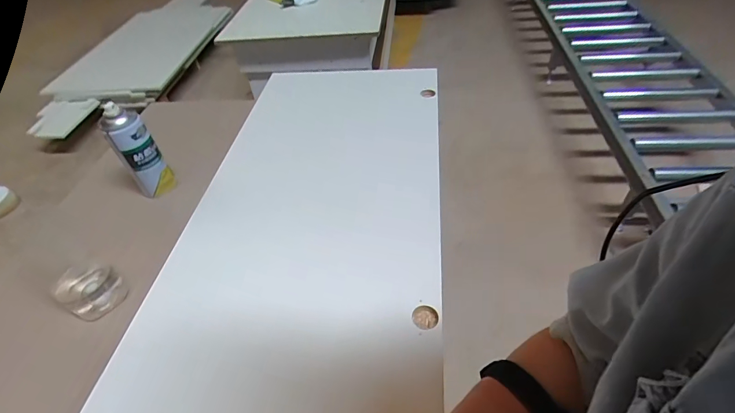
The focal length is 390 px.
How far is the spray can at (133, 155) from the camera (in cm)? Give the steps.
Edges: (108, 102), (162, 194)
Physical size: about 19.1 cm
Size in the image = sqrt((162 - 108)^2 + (194 - 102)^2) = 107 px
Depth = focal length * physical size / size in the image = 390 * 19.1 / 107 = 69.6 cm
